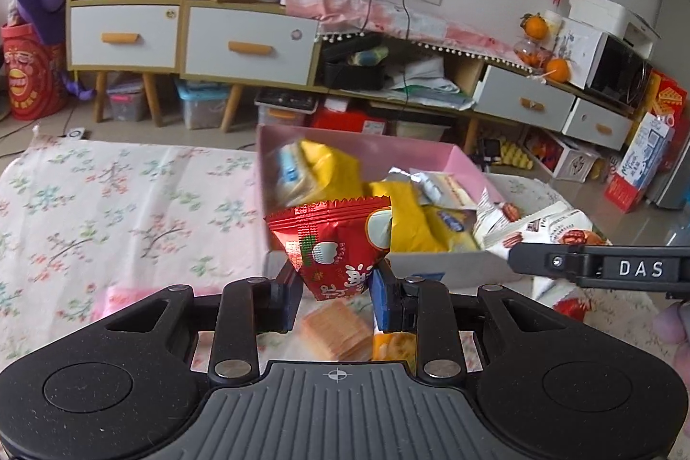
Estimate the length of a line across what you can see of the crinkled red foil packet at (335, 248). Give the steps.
Actual span ≈ 3.8 cm
Edges: (288, 256), (390, 240)
Span in pixels = √((390 - 288)² + (256 - 240)²) = 103 px
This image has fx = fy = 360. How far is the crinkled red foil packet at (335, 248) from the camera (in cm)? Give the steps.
Distance from the camera = focal length × actual span / span in pixels = 360 × 3.8 / 103 = 13.3 cm
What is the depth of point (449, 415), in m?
0.046
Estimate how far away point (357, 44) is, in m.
0.966
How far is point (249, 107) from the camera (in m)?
1.132
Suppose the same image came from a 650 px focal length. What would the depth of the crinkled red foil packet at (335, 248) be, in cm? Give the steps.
Distance from the camera = focal length × actual span / span in pixels = 650 × 3.8 / 103 = 24.0 cm
